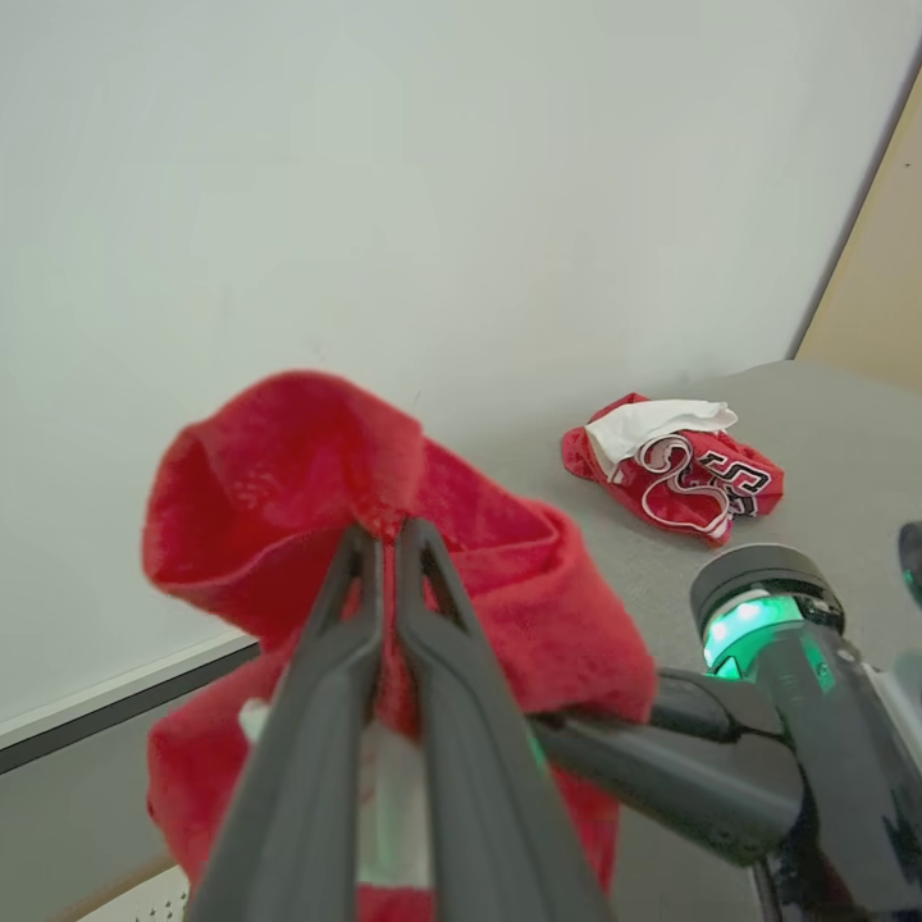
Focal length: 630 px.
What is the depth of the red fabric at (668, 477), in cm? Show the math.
Real size ≈ 8.9 cm
Edge pixels: (653, 524), (684, 431)
Size in pixels = √((684 − 653)² + (524 − 431)²) = 98 px
Depth = focal length × real size / size in pixels = 630 × 8.9 / 98 = 57.2 cm
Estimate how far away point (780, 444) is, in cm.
73.8
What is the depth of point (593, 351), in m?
1.020
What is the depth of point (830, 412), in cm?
82.1
